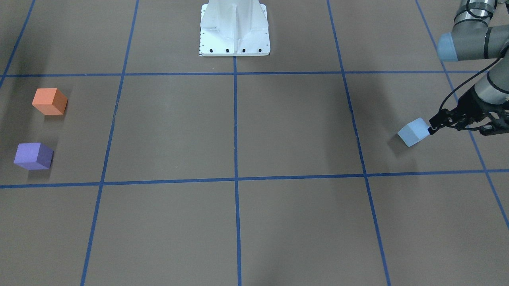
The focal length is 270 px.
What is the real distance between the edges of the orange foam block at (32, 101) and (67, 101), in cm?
8.8
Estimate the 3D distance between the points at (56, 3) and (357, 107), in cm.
123.4
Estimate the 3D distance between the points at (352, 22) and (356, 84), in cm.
31.0
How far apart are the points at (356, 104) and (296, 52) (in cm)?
30.7
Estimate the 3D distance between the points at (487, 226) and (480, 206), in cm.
6.0
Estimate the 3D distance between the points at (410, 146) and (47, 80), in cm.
125.5
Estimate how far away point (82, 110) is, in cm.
91.0
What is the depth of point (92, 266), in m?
0.721
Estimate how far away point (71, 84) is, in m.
0.944
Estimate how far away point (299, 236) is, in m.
0.776
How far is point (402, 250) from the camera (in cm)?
76.9
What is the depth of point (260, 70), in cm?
100.8
